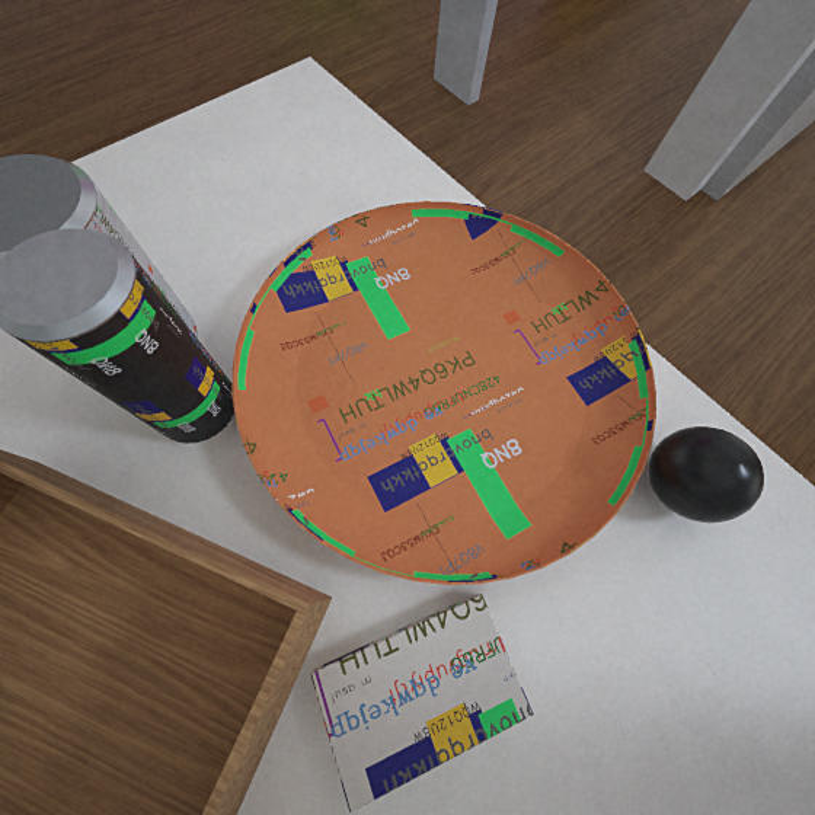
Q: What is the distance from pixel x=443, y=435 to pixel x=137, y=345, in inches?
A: 7.0 in
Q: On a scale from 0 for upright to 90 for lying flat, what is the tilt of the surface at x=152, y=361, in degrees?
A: 0 degrees
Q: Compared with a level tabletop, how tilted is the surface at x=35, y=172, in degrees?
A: 0 degrees
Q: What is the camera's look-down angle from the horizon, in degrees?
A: 68 degrees
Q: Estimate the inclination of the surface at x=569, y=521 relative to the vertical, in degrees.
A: 60 degrees
